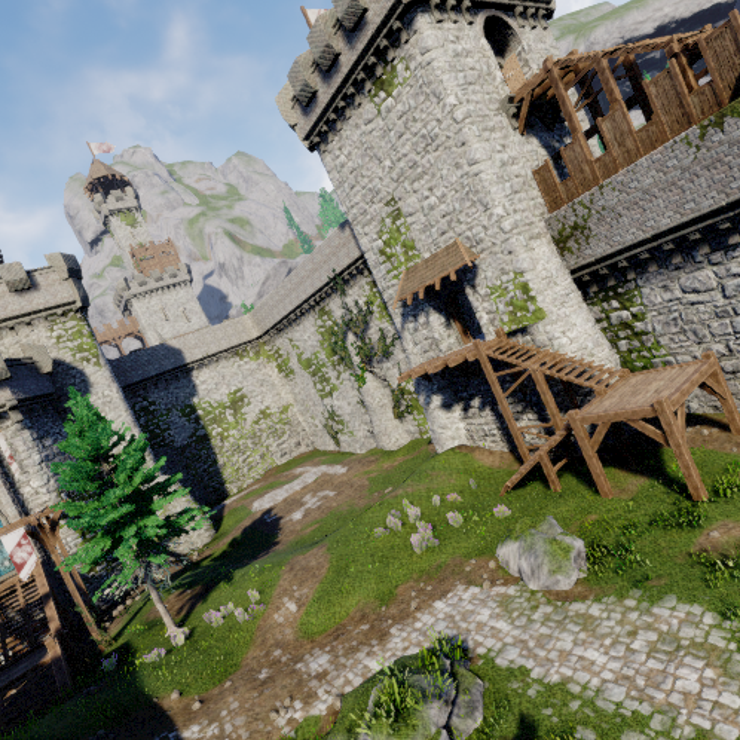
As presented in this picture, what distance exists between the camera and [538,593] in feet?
44.3

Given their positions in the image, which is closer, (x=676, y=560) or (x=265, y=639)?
(x=676, y=560)

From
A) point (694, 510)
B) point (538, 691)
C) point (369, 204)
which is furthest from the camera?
point (369, 204)

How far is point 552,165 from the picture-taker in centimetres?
2234

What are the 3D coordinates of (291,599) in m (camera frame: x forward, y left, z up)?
(18.78, 3.09, -9.11)

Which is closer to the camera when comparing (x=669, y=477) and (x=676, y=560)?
(x=676, y=560)

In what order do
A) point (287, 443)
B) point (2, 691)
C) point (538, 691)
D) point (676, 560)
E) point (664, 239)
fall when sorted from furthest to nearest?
point (287, 443) > point (2, 691) > point (664, 239) > point (676, 560) > point (538, 691)

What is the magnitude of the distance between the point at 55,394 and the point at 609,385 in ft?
108

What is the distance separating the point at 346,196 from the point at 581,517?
800 inches

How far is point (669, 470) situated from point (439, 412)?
1287cm

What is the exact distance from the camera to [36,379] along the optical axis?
101 feet

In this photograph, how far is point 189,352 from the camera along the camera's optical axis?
45866 mm

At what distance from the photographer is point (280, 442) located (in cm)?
4837

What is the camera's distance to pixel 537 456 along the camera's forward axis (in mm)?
18512

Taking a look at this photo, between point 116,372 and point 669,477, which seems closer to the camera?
point 669,477

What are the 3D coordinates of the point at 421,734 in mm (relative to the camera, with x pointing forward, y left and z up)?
(9484, -1035, -7364)

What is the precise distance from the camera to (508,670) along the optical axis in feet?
37.0

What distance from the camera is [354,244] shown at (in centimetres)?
3213

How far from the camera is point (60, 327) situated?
34.0 meters

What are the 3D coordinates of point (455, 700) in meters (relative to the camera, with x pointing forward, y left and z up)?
(10.69, -1.94, -7.52)

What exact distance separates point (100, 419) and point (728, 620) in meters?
22.7

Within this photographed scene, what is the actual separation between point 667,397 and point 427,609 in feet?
32.6

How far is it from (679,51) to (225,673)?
996 inches
